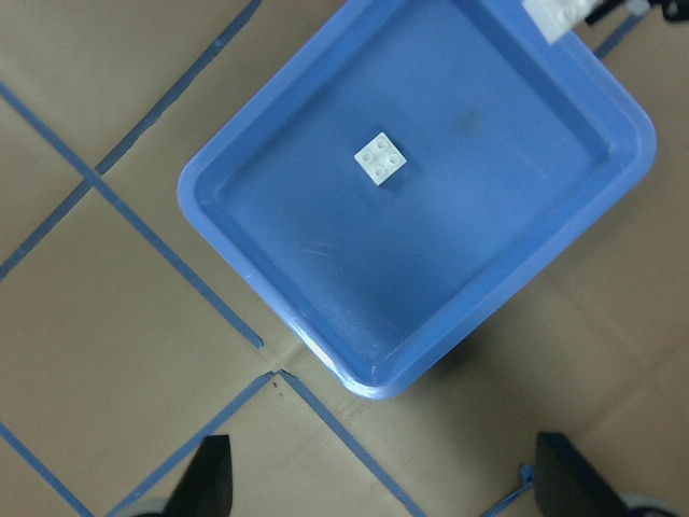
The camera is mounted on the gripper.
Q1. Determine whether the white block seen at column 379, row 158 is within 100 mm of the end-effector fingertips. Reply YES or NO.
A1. NO

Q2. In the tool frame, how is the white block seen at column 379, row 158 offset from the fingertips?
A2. right by 13 mm, up by 113 mm and forward by 275 mm

